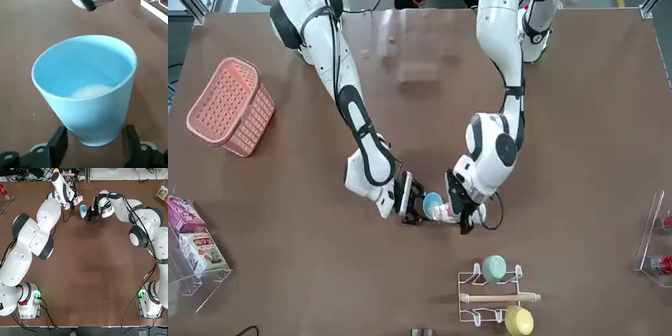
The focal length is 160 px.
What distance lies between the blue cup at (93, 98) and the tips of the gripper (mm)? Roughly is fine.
76 millimetres
